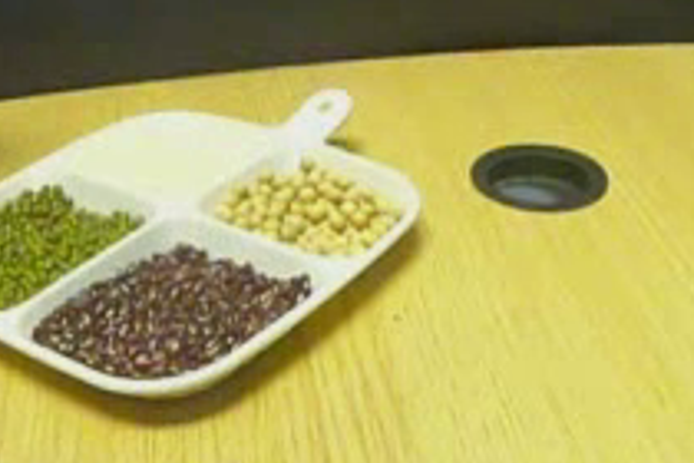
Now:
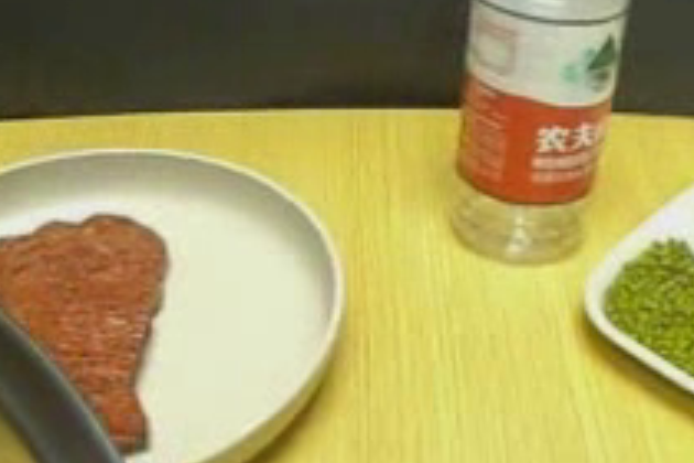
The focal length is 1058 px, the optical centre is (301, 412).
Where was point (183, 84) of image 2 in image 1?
out of view
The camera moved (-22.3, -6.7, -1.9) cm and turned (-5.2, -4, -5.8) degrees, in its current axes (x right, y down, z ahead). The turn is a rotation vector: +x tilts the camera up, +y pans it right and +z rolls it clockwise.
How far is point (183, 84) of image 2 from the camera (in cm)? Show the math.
In image 1: out of view, so can't triangulate
Depth by eye ≈ 54.2 cm
